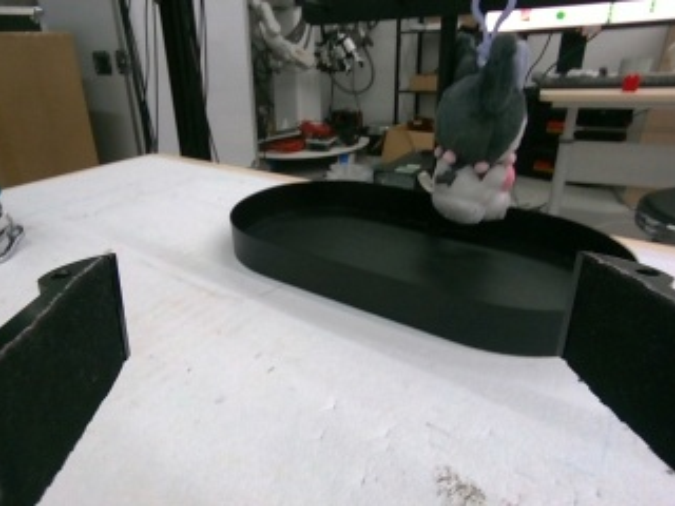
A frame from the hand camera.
> Which has the lower depth value, the spot at pixel (391, 454) or the spot at pixel (161, 346)?
spot at pixel (391, 454)
> Camera-to-spot at pixel (317, 148) range in mm?
3196
> Can you measure the spot at pixel (317, 148) to the spot at pixel (391, 454) in mm?
3114
